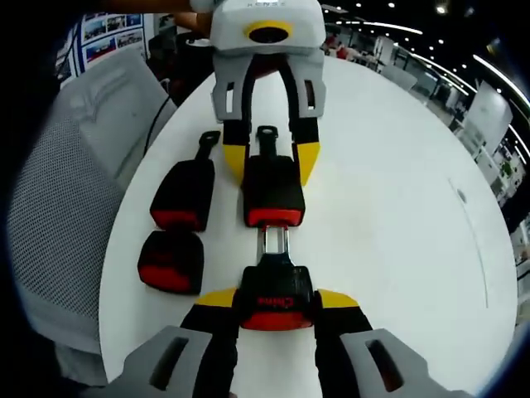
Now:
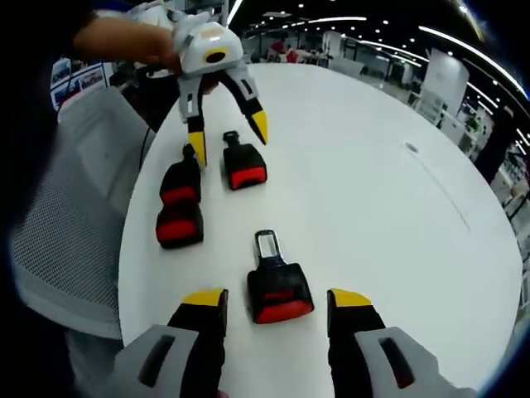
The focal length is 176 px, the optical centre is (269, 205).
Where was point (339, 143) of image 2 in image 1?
[394, 178]
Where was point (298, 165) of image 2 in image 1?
[345, 202]
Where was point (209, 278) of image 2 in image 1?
hidden
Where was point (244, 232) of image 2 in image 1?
hidden
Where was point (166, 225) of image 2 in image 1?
[152, 267]
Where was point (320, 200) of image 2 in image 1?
[361, 263]
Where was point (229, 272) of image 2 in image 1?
hidden
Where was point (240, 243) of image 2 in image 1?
hidden
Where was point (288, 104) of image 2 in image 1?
[340, 107]
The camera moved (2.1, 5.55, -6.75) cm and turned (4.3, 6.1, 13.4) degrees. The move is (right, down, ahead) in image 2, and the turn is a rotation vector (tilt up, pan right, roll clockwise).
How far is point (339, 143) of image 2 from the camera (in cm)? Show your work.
Match in image 1: (394, 178)
Lens distortion: too large to triangulate
Depth ≈ 31.6 cm
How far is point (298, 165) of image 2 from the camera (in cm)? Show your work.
Match in image 1: (345, 202)
Lens distortion: small
Corrected for the turn = (345, 202) rotated by (-4.3, -6.1, -13.4) degrees = (323, 200)
Disparity in y = 200 − 165 = 35 px
Pixels from centre = 200 − 205 = -5 px
Depth = (focal length × move down − pixels from centre × move ahead) ÷ disparity = (176 × 5.55 − (-5) × (-6.75)) ÷ 35 = (976.8 − 33.75) ÷ 35 = 943.05 ÷ 35 = 26.9 cm
